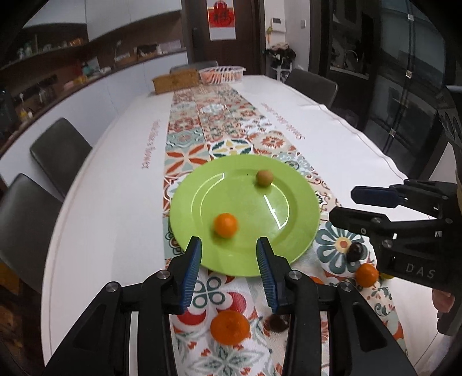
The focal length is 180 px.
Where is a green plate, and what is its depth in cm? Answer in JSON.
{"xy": [248, 257], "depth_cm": 20.3}
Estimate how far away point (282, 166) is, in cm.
29.9
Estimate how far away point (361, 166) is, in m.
0.33
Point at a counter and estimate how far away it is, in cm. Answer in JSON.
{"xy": [110, 185], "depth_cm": 33.2}
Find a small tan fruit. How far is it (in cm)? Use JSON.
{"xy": [264, 177], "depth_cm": 27.9}
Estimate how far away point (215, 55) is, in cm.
174.1
